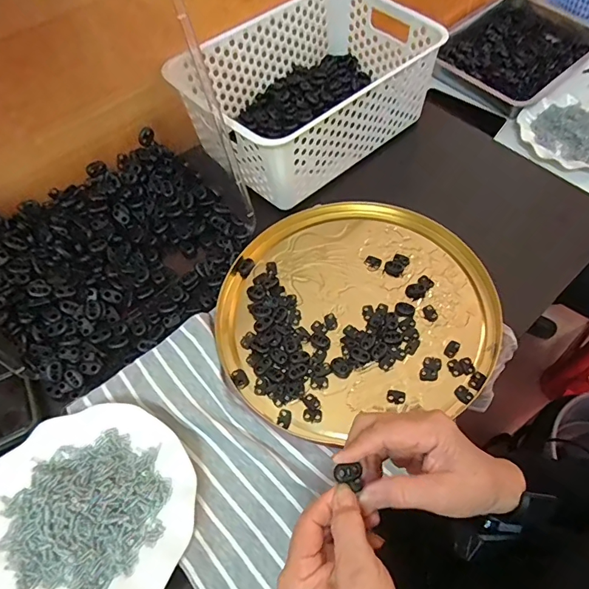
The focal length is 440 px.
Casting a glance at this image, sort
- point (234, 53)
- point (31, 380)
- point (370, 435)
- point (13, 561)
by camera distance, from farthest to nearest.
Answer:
point (234, 53) > point (31, 380) > point (13, 561) > point (370, 435)

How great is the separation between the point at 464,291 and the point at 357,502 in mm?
278

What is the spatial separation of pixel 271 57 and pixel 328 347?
0.439m

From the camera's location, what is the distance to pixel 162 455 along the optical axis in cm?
39.6

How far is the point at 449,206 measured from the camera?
93.3 cm

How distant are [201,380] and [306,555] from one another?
21.9 cm

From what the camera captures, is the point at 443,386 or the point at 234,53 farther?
the point at 234,53

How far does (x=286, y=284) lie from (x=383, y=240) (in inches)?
5.04

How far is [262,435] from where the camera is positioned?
412 mm

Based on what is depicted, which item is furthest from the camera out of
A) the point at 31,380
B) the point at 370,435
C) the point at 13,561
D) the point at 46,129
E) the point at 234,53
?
the point at 234,53

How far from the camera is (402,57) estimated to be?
653 millimetres

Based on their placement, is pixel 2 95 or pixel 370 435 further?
pixel 2 95

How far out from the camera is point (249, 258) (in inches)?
21.04

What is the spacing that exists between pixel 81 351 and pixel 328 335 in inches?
9.89

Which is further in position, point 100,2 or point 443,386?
point 100,2

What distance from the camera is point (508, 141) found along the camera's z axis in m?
0.800

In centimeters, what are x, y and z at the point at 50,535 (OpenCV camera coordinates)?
(-20.1, 20.1, 36.8)

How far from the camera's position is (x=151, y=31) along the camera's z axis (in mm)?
535

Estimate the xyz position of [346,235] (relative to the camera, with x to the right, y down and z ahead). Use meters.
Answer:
(0.064, -0.069, 0.541)

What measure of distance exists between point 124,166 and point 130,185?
0.087ft

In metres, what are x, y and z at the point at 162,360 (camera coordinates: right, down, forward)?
(-0.135, 0.071, 0.468)

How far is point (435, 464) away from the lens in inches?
11.73

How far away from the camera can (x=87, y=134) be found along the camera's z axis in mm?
566
